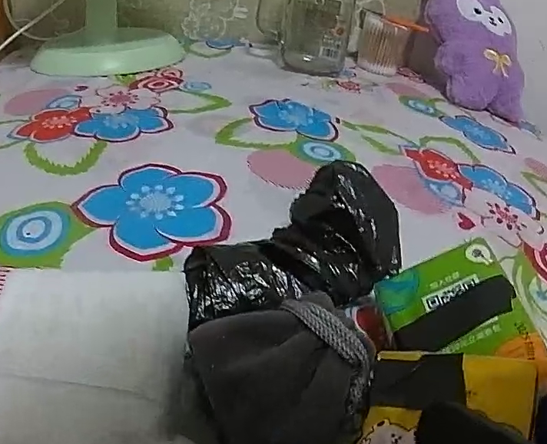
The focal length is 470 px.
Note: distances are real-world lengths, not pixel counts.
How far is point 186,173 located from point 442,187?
0.594ft

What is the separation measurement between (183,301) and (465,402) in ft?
0.31

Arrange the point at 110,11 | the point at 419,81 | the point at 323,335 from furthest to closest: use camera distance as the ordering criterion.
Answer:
the point at 419,81 > the point at 110,11 > the point at 323,335

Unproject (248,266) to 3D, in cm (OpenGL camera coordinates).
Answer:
(-0.9, -1.7, -17.5)

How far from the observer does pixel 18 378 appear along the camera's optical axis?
0.12 metres

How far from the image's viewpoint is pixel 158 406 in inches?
4.81

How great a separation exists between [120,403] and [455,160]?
0.35 meters

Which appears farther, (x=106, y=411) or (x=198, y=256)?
(x=198, y=256)

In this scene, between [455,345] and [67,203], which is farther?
[67,203]

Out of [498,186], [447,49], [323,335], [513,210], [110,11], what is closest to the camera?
[323,335]

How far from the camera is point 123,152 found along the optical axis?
29.9 cm

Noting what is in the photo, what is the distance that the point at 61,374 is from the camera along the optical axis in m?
0.12

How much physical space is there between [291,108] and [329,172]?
0.20 m

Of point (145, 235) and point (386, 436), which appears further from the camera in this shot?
point (145, 235)

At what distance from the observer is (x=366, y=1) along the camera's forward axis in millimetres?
617

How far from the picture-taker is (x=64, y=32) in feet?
1.86

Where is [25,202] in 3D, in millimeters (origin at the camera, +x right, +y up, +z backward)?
(-136, 17, -240)

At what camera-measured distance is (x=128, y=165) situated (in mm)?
287

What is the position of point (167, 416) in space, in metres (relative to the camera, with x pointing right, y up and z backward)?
(-0.029, -0.054, -0.122)

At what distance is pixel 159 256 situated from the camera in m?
0.21

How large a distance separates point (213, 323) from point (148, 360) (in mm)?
23

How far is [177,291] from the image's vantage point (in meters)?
0.16

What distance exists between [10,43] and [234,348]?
59.2 centimetres
